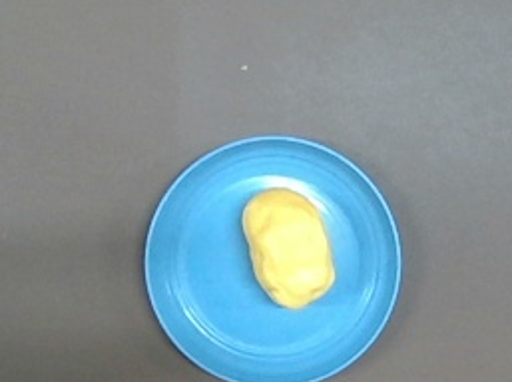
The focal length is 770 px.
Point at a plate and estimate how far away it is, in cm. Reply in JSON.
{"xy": [210, 301], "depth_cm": 61.8}
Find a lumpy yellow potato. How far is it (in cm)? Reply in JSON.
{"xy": [283, 227], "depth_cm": 56.5}
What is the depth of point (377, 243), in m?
0.606
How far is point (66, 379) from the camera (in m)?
0.631
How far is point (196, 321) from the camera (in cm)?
61.3
